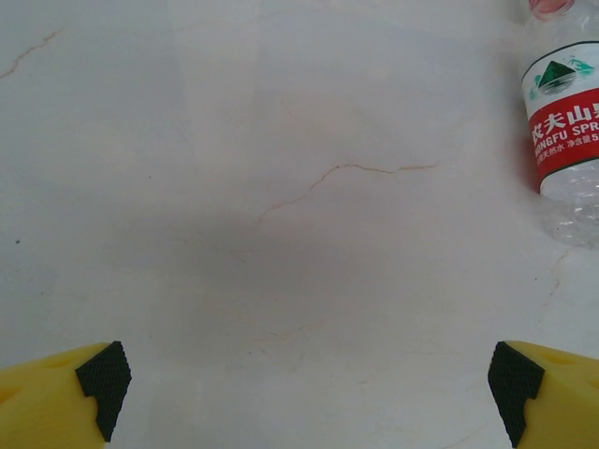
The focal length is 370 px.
Q1. From the camera's view, if a tape measure were pulled out from the gripper to reach the red label seen at (564, 128), which way would it extend, left or right?
A1. right

Q2. If the red label seen at (564, 128) slid straight toward the gripper, which way would it move across this image, right or left?
A2. left

Q3. If you counted objects on each side of the photo's vertical midline, which side's count, right or left, would leave out the bottle seen at (560, 39)?
A3. left

